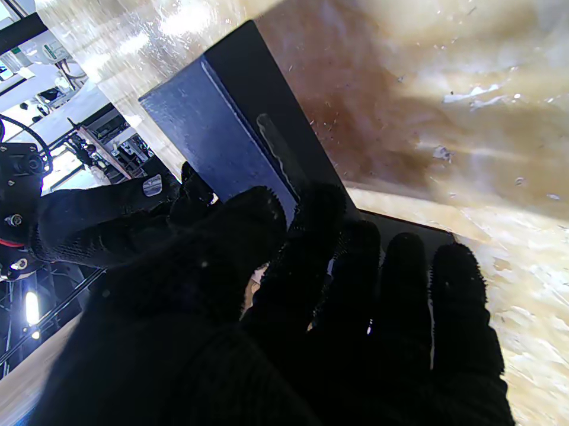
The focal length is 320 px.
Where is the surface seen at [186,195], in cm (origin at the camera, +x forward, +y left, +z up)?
(26.0, 7.6, 1.4)

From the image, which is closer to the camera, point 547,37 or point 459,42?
point 547,37

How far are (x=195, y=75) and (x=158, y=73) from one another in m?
0.31

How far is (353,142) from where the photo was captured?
0.21m

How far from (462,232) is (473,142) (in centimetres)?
6.8

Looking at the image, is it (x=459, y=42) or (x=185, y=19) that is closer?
(x=459, y=42)

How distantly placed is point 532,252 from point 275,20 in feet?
0.62

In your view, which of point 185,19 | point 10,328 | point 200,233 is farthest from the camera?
point 10,328

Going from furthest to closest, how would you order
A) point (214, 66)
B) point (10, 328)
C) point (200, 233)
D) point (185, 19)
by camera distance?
point (10, 328)
point (185, 19)
point (214, 66)
point (200, 233)

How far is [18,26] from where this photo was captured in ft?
2.19

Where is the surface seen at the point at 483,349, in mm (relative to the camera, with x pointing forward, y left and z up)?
(105, -68, -47)

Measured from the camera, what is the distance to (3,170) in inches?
10.66

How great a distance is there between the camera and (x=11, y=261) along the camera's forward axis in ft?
0.90

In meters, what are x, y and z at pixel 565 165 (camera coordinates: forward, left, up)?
(0.121, -0.111, 0.019)

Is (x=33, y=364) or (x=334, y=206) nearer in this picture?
(x=334, y=206)

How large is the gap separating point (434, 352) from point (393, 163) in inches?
4.56

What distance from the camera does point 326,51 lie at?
172 millimetres

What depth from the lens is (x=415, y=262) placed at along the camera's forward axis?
0.13 metres

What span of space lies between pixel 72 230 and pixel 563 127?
1.000ft

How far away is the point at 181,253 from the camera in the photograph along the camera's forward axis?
0.242 ft

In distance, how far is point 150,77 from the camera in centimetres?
42.2

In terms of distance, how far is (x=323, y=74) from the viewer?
7.34 inches

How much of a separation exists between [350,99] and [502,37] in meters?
0.08
